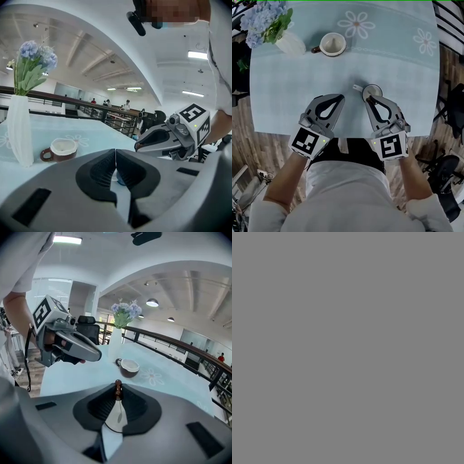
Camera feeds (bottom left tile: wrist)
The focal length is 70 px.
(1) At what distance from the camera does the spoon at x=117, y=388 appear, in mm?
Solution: about 104 millimeters
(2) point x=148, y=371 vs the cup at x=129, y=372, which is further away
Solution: point x=148, y=371
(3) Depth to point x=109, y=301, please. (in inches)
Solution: about 172.3 inches
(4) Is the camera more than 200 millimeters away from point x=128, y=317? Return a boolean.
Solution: true
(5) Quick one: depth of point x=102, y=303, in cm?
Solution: about 430.6 centimeters
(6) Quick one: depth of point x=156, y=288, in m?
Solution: about 2.337 meters
